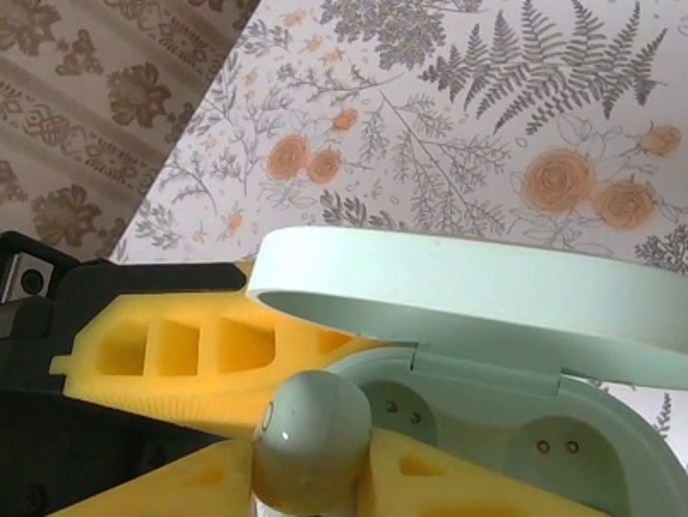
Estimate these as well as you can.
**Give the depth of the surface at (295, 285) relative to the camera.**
I'd estimate 0.076 m.

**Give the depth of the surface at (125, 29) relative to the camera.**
I'd estimate 0.617 m.

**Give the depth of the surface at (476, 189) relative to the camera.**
I'd estimate 0.422 m.

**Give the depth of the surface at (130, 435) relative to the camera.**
I'd estimate 0.154 m.

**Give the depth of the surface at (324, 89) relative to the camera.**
I'd estimate 0.528 m.

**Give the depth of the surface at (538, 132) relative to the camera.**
I'd estimate 0.411 m.

